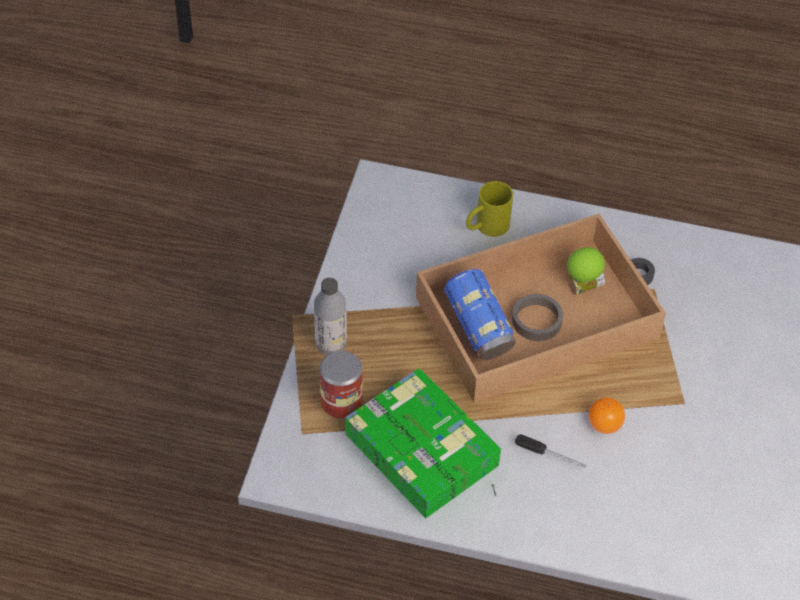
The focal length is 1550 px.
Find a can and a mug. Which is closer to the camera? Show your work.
Can: at (340, 383), depth: about 265.9 cm
Mug: at (492, 209), depth: about 295.0 cm
Compare the depths: 265.9 < 295.0
Closer to the camera: can
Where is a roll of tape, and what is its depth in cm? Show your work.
Location: (541, 302)
Endpoints: (512, 317), (562, 317)
Size in the image = 562 - 512 = 50 px
True size: about 9.7 cm
Distance = focal length * true size / size in the image = 1550 * 9.7 / 50 = 300.7 cm
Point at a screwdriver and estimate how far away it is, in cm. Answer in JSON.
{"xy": [540, 448], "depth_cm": 269.3}
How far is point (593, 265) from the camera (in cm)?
284.9
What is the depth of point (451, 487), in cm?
260.9
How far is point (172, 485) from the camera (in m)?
3.558
